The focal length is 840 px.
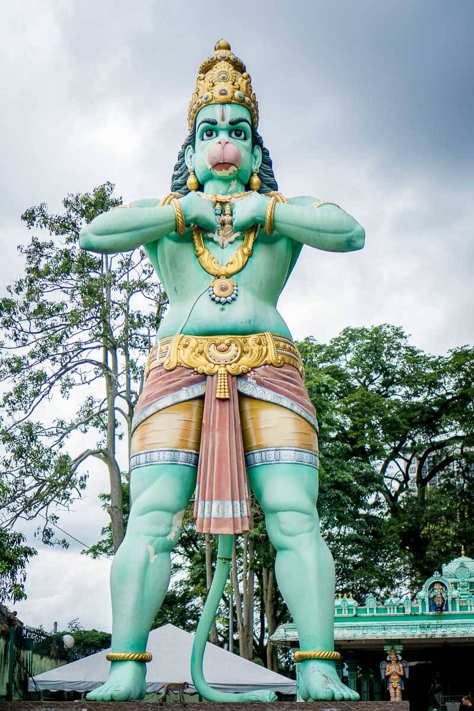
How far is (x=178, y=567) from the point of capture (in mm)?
26000

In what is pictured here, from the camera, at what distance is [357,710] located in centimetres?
386

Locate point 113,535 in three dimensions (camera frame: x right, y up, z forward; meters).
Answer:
(-2.38, -3.47, 16.12)

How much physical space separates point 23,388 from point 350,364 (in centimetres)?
1371

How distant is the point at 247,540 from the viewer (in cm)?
2078

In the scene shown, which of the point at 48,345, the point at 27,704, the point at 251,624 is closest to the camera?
the point at 27,704

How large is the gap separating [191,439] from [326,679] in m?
1.45

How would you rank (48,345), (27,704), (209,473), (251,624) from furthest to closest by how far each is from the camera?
(251,624) → (48,345) → (209,473) → (27,704)

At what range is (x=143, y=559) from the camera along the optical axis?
4375 mm

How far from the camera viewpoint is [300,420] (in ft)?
15.6

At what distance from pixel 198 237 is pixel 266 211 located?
1.53 feet

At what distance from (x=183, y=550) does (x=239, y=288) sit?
23028mm

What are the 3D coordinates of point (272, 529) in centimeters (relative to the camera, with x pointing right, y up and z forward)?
(19, -95, 455)

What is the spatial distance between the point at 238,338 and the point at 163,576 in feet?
4.62

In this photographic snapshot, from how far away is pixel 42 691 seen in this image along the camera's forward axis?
11.4 metres

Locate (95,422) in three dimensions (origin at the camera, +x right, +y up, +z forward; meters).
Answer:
(-2.90, -1.38, 17.16)

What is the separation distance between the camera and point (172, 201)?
4.95m

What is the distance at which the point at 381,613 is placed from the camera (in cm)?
1702

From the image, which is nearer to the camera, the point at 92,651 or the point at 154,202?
the point at 154,202

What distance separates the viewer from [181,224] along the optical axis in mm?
4906

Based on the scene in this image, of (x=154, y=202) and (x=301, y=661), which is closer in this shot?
(x=301, y=661)

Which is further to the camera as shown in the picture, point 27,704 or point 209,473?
point 209,473

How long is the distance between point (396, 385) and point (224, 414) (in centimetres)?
2349
